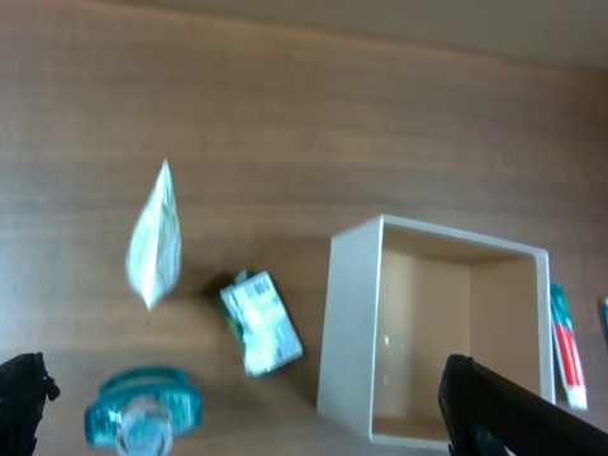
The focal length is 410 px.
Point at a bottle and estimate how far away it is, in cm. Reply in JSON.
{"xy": [145, 412], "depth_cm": 22.7}
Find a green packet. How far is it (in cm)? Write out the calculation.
Location: (260, 322)
Edge pixels: (238, 276), (277, 366)
Span in the image = √((277 - 238)² + (366 - 276)²) = 98 px
Real span ≈ 9.3 cm
Depth = focal length · real span / span in the image = 410 · 9.3 / 98 = 38.9 cm
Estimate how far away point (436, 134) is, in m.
0.523
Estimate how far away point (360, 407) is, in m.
0.341
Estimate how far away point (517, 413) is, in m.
0.069
